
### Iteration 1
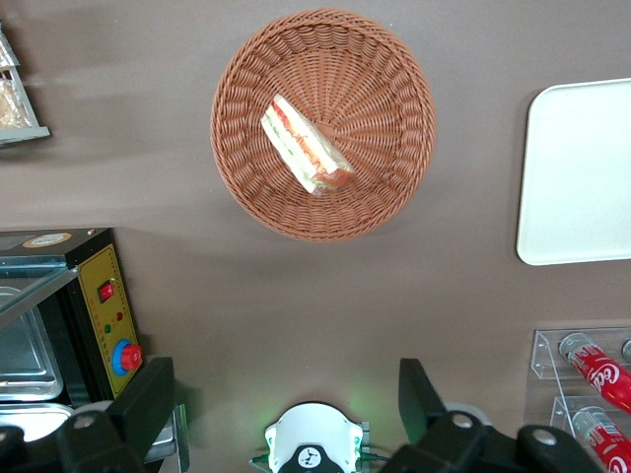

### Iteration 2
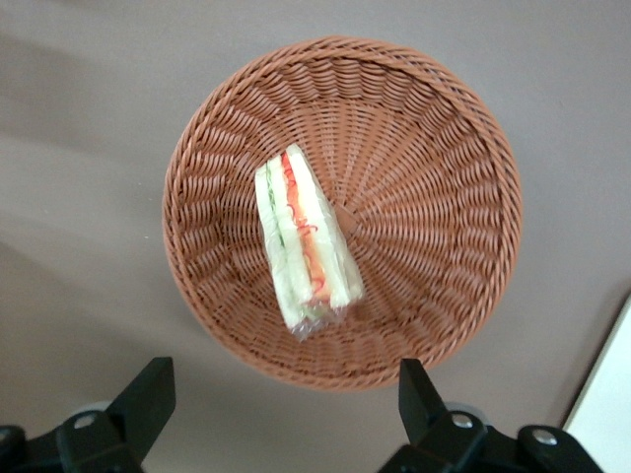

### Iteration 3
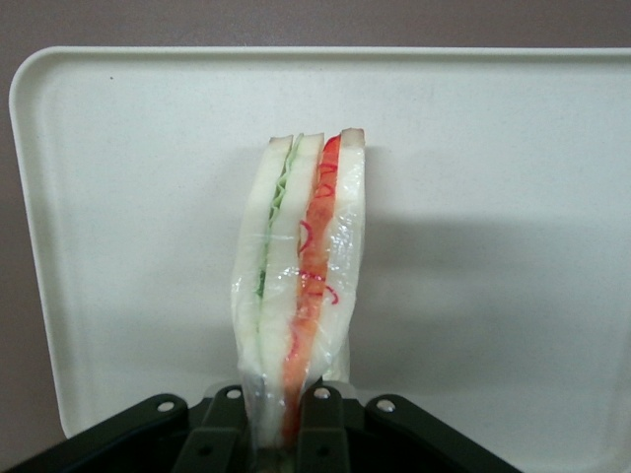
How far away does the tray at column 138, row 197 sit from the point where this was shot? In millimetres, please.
around 228 mm
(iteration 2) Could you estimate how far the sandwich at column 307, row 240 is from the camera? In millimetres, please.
around 271 mm
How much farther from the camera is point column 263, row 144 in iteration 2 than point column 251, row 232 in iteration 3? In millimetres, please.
193 mm
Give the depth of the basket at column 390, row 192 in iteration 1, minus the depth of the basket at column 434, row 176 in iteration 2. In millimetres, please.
207 mm
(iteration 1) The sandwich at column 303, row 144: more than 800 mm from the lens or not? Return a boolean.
false
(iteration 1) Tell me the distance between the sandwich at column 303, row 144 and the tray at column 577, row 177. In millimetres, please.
around 411 mm
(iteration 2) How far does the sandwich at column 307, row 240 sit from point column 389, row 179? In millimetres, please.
around 109 mm
